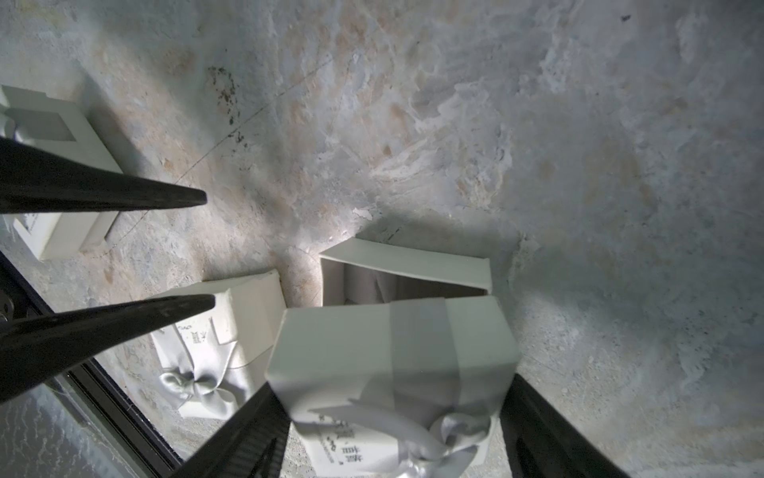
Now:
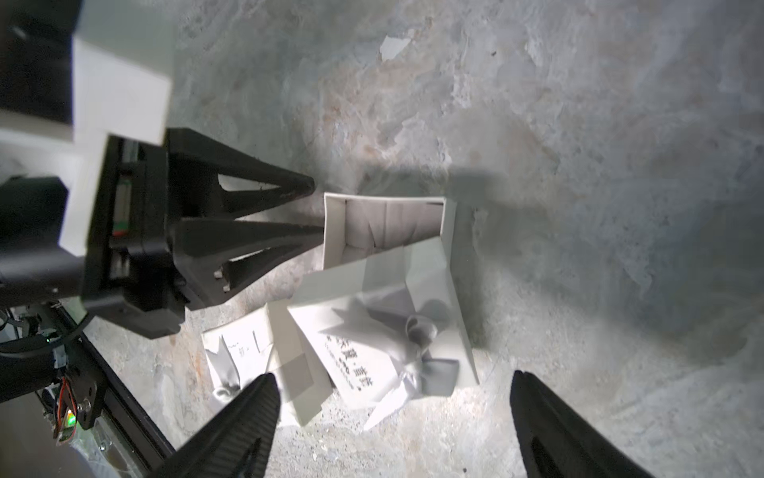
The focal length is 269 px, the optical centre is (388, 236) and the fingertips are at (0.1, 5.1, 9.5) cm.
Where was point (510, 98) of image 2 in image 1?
[625, 101]
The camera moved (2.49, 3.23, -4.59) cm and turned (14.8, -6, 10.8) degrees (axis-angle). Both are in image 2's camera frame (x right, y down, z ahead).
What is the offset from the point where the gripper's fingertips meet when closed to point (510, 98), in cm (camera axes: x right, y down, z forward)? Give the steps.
Match in image 1: (625, 101)
Lens distortion: small
Corrected for the turn = (625, 101) rotated by (-14.8, 6, -10.8) degrees = (625, 129)
Parallax in x = 625 − 510 = 115 px
Pixels from centre = 625 − 388 = 237 px
Depth = (focal length × move right − pixels from centre × move ahead) ÷ parallax = (269 × 2.49 − 237 × (-4.59)) ÷ 115 = (669.81 − (-1087.83)) ÷ 115 = 1757.64 ÷ 115 = 15.3 cm
Right of the camera ≈ 6.9 cm
Down from the camera ≈ -7.3 cm
Offset = (right, down, depth) − fingertips = (6.9, -7.3, 15.3) − (0.1, 5.1, 9.5) = (6.8, -12.4, 5.8) cm
Would closing now pinch that exact spot? no
